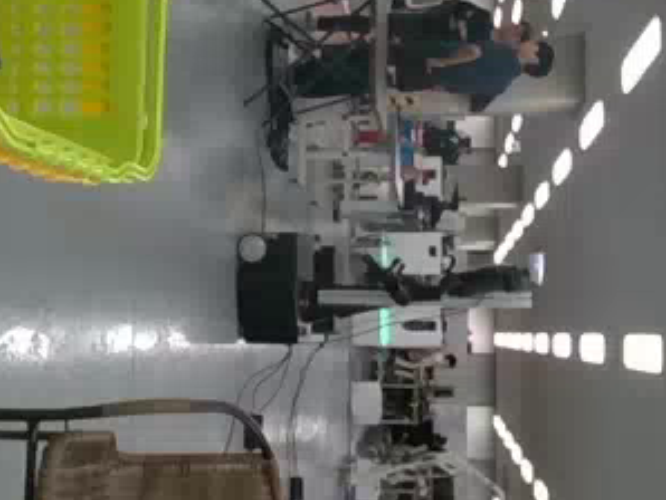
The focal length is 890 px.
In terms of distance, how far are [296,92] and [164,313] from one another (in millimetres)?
2588

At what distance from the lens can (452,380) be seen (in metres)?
8.828

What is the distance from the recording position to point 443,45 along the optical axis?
553.6 cm

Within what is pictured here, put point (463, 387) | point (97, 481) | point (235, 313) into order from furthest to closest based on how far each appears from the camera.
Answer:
point (463, 387) → point (235, 313) → point (97, 481)

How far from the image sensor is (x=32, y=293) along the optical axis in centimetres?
234.5

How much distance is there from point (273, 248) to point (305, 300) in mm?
340

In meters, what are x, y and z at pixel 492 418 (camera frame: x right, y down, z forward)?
(1.613, 1.718, 8.929)

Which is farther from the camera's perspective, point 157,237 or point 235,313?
point 235,313

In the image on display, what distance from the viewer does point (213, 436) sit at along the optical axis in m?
4.221

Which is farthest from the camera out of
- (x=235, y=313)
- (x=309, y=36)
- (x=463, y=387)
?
(x=463, y=387)

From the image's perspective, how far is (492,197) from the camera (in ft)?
28.911

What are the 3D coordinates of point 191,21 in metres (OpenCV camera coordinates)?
(-0.625, -1.007, 3.890)

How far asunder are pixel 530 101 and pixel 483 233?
150.7 cm

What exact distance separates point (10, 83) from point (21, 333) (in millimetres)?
1874

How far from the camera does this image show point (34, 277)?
2.362 metres

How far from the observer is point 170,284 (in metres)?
3.560

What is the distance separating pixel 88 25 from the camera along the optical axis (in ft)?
1.786

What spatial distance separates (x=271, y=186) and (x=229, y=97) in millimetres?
1065

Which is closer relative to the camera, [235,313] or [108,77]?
[108,77]

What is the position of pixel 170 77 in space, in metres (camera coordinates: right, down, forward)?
(-0.658, -0.702, 3.581)

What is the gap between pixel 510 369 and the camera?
887.6 cm

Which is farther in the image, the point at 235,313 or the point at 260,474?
the point at 235,313

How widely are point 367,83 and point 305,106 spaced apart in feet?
2.457
